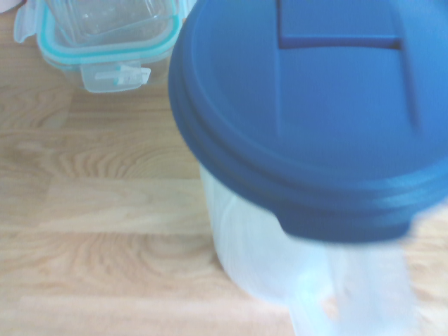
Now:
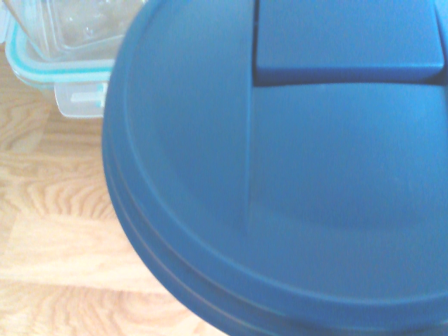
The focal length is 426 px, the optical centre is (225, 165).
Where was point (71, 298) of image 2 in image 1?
[104, 242]
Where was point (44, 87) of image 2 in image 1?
[71, 69]
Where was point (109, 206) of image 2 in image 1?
[130, 168]
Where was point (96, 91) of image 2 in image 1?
[115, 70]
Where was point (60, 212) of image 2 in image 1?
[88, 175]
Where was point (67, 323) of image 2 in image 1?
[102, 262]
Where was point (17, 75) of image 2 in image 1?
[49, 60]
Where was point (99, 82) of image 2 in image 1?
[117, 62]
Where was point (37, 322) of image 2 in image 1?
[76, 263]
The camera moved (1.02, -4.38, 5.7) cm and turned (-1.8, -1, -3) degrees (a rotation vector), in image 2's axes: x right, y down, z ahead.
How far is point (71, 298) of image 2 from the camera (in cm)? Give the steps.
In image 1: (104, 242)
Lens distortion: small
Without the rotation = (104, 242) rotated by (1.8, 1, 3) degrees = (109, 222)
Parallax in y = 222 - 298 = -76 px
Pixels from centre = 222 - 165 = 57 px
Depth = (focal length · move down - pixels from centre · move ahead) / parallax = (426 · (-4.38) - 57 · 5.7) / (-76) = (-1865.88 - 324.9) / (-76) = -2190.78 / (-76) = 28.8 cm
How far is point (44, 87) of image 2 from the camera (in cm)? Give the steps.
In image 1: (71, 69)
Lens distortion: small
Without the rotation = (71, 69) rotated by (1.8, 1, 3) degrees = (84, 48)
Parallax in x = 84 - 44 = 40 px
Pixels from centre = 84 - 225 = -141 px
Depth = (focal length · move right - pixels from centre · move ahead) / parallax = (426 · 1.02 - (-141) · 5.7) / 40 = (434.52 - (-803.7)) / 40 = 1238.22 / 40 = 31.0 cm
